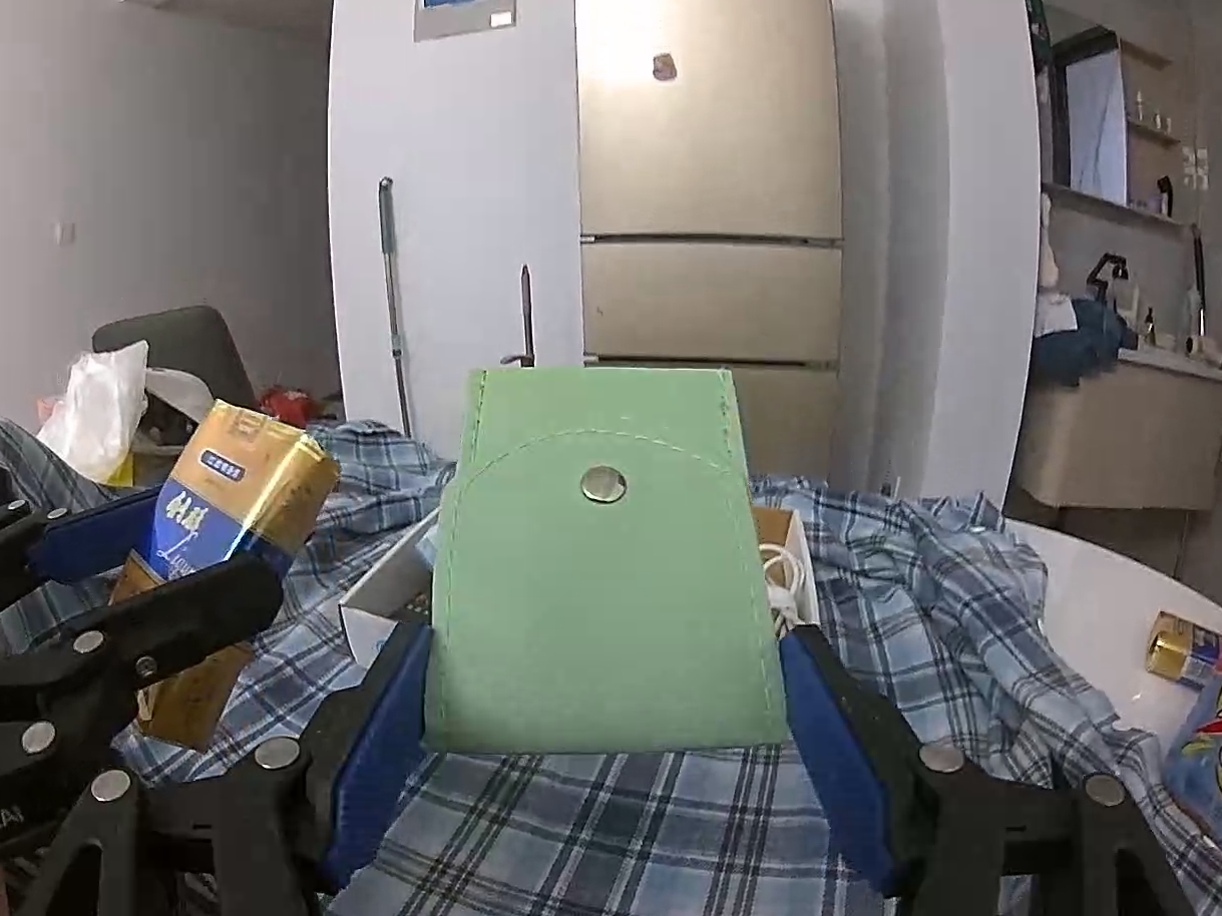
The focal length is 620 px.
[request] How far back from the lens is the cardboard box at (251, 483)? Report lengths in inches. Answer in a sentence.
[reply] In camera coordinates, the cardboard box at (251, 483) has a depth of 5.1 in.
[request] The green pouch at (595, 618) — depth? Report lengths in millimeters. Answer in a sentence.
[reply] The range from the camera to the green pouch at (595, 618) is 117 mm.
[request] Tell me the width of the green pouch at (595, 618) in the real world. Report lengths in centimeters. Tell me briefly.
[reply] Edge to edge, the green pouch at (595, 618) spans 6.7 cm.
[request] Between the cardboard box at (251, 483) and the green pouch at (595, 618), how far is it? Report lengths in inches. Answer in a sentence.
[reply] A straight line from the green pouch at (595, 618) to the cardboard box at (251, 483) would be 3.5 in long.
